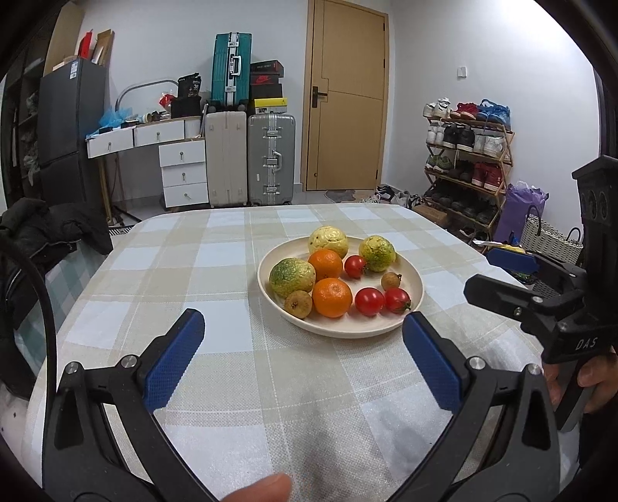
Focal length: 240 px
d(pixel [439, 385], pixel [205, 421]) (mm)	157
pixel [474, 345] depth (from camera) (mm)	189
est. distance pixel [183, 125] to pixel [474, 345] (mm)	1780
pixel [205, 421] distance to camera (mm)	126
